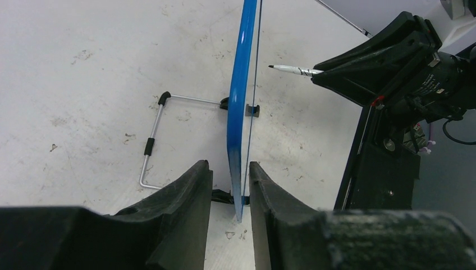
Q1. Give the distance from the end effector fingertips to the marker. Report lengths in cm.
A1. The Euclidean distance from the gripper fingertips to the marker is 22.6cm.

